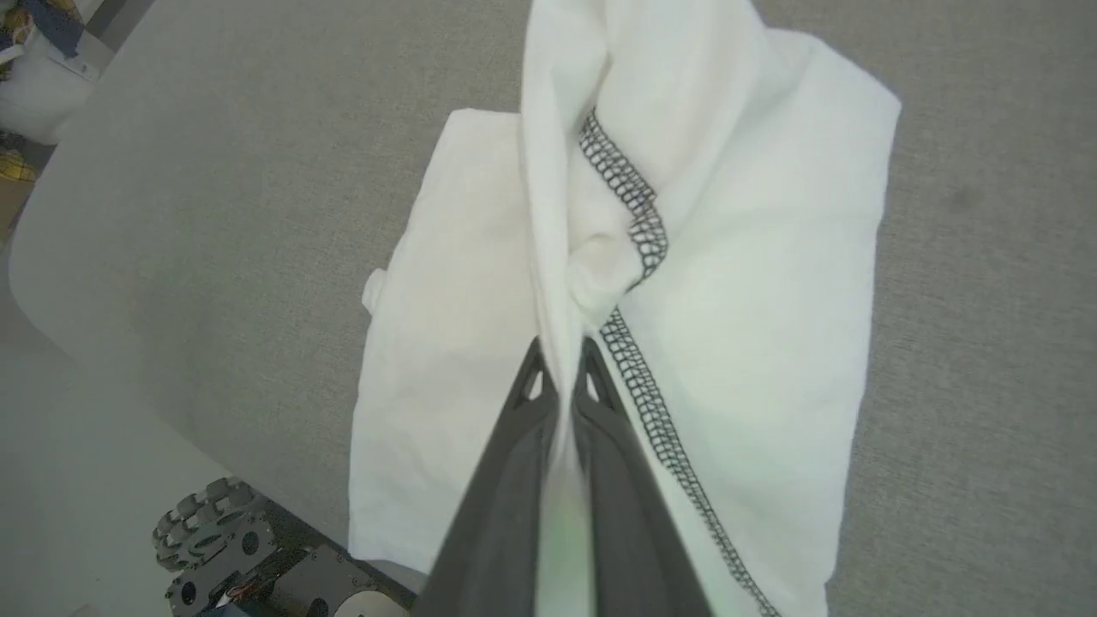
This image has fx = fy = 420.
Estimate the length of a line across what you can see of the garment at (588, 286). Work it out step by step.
Actual size ≈ 22.2 cm
Opposite edges: (393, 257), (868, 328)
Size in the image = sqrt((868 - 393)^2 + (328 - 257)^2) = 480 px
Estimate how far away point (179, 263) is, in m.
0.297
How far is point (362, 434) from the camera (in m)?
0.216
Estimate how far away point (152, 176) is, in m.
0.334
